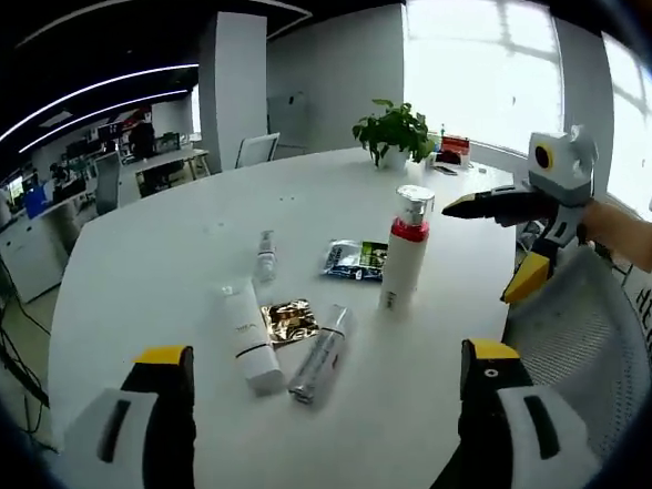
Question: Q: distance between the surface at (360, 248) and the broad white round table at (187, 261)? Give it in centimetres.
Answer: 33.4 centimetres

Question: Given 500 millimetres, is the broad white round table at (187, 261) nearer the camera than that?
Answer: yes

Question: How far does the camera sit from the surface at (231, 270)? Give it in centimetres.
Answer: 38.2 centimetres

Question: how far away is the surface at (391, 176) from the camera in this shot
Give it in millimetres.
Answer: 909 millimetres

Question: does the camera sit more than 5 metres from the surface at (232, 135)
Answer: no

